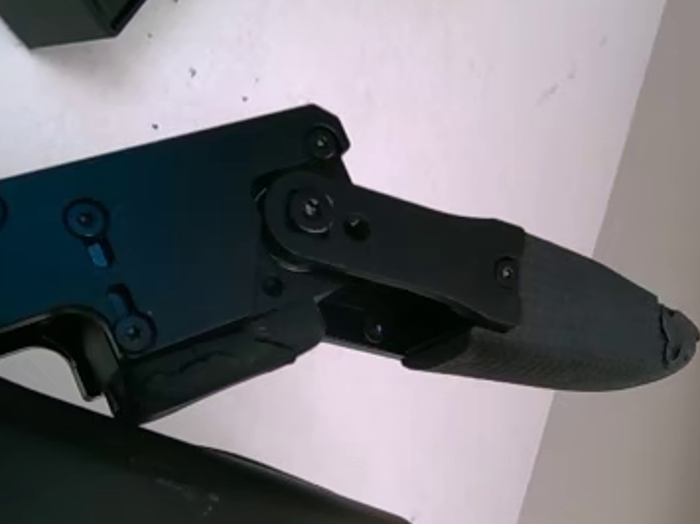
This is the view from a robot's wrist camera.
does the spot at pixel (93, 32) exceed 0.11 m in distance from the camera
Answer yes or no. yes
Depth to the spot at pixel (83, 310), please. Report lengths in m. It's roughly 0.077 m from the lens.
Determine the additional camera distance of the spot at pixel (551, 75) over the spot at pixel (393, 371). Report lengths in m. It's 0.198 m farther away.
